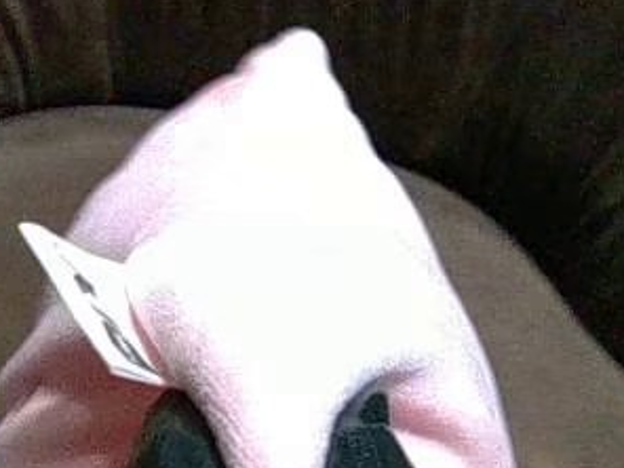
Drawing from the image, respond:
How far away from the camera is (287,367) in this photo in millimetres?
82

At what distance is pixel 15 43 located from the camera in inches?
28.17

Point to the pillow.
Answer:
(304, 245)

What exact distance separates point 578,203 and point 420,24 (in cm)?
19.4

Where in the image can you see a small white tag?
[93, 300]

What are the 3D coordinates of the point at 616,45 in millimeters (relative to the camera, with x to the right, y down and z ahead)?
(210, -130, 655)

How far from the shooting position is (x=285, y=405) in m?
0.077

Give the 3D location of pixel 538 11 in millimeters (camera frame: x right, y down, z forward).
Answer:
(167, -165, 697)

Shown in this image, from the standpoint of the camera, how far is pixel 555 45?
68.8 cm

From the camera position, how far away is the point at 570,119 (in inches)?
26.75

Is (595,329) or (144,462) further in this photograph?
(595,329)

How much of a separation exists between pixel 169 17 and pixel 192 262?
69.5 cm

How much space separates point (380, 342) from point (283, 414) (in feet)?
0.078

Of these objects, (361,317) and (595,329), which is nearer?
(361,317)

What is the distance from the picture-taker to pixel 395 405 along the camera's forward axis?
9.8cm

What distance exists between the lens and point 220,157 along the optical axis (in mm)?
159

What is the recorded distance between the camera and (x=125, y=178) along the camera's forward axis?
0.535 feet
